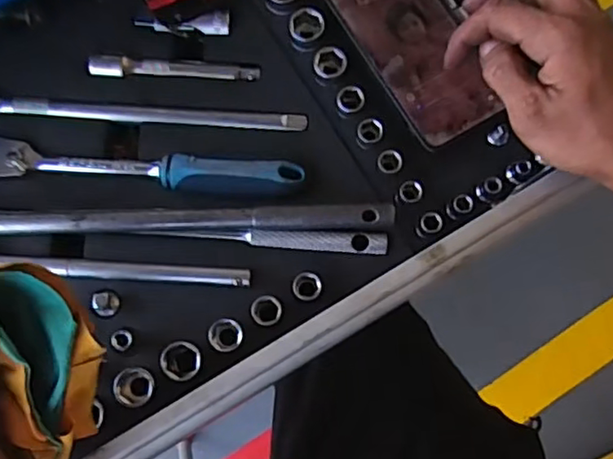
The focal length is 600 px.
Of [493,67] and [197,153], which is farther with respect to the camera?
[197,153]

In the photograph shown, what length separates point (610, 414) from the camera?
3.752 ft

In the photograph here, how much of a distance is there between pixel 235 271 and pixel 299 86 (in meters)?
0.146

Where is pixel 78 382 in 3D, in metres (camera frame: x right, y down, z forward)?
(-0.121, 0.082, 0.311)

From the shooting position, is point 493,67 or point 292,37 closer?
point 493,67

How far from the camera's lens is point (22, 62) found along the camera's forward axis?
0.466 metres

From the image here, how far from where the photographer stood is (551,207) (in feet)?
1.358

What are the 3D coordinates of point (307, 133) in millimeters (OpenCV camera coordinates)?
(0, -69, 449)

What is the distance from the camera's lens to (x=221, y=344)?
399 mm

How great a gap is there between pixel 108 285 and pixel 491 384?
3.402 ft

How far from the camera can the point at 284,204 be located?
420mm

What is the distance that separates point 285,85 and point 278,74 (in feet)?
0.034

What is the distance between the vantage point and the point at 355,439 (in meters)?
0.456

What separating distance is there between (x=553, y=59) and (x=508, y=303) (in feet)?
3.038

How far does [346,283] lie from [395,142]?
0.364 feet

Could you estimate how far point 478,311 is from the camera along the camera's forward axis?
4.049 feet

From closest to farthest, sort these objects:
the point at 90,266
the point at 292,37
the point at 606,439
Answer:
the point at 90,266 < the point at 292,37 < the point at 606,439

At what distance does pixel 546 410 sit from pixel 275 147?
3.334 ft

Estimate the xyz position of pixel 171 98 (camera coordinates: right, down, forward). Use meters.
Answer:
(-0.101, -0.096, 0.458)

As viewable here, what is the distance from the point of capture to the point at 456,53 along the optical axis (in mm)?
413

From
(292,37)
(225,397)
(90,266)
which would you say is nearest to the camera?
(225,397)

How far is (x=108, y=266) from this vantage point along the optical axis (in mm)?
421

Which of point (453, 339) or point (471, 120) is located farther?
point (453, 339)
